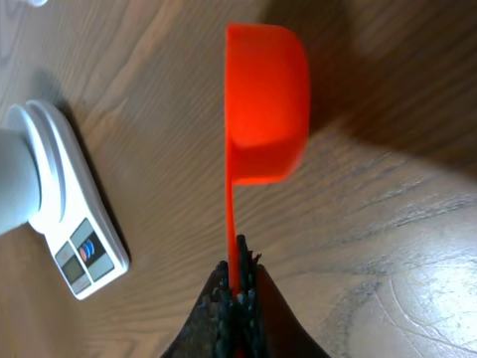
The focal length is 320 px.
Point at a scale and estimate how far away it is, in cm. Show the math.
Pixel: (68, 218)
Opposite edges: (3, 129), (78, 299)
Size in the image = √((78 − 3)² + (299 − 129)²) = 186 px
Real size ≈ 21.0 cm
Distance = focal length × real size ÷ size in the image = 320 × 21.0 ÷ 186 = 36.1 cm
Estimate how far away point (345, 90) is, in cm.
14.0
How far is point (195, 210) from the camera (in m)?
0.23
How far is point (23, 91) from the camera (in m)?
0.42
